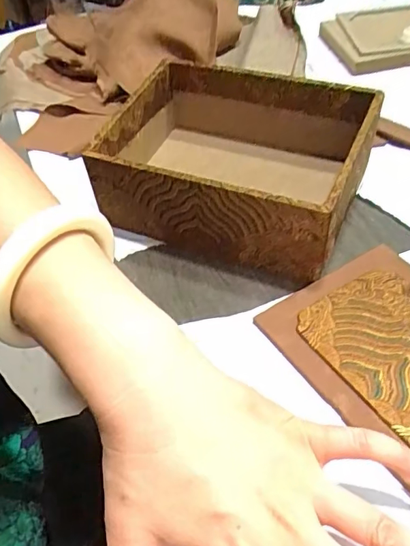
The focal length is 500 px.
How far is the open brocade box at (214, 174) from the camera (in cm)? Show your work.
Opposite edges: (84, 151), (340, 229)
True span ≈ 20.1 cm
Span in the image = √((340 - 84)² + (229 - 151)²) = 268 px
Distance = focal length · true span / span in the image = 500 · 20.1 / 268 = 37.5 cm
